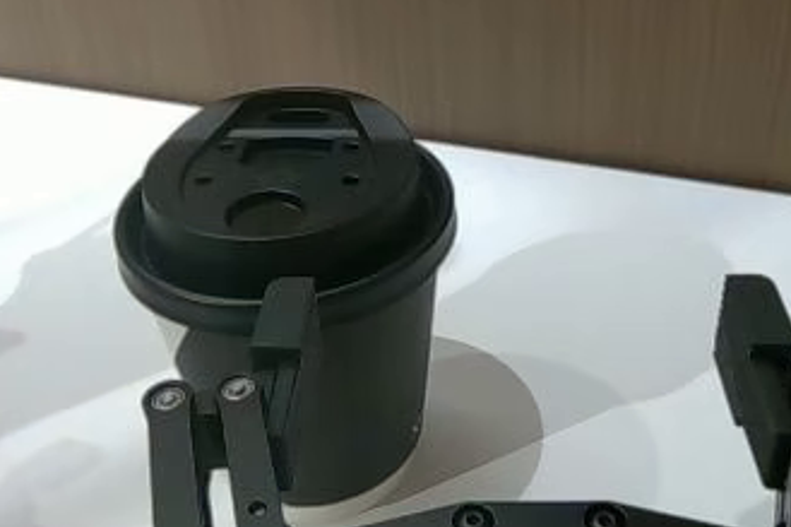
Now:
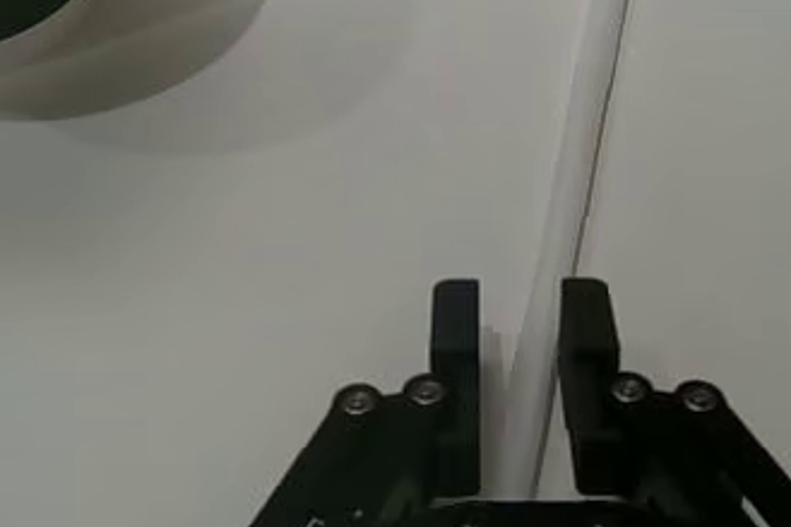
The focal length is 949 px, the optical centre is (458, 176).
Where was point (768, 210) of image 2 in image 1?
out of view
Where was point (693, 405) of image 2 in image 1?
on the gripper
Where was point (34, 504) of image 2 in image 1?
out of view
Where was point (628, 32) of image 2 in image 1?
out of view
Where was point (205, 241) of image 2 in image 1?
out of view
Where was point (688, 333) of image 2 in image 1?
out of view
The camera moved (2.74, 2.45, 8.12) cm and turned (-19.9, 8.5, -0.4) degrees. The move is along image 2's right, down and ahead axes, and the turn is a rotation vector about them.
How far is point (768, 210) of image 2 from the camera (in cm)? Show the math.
Match in image 1: out of view, so can't triangulate
Estimated depth ≈ 20.7 cm
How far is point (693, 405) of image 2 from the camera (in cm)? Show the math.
Match in image 1: it moves with the camera, so can't triangulate
Estimated depth ≈ 15.0 cm
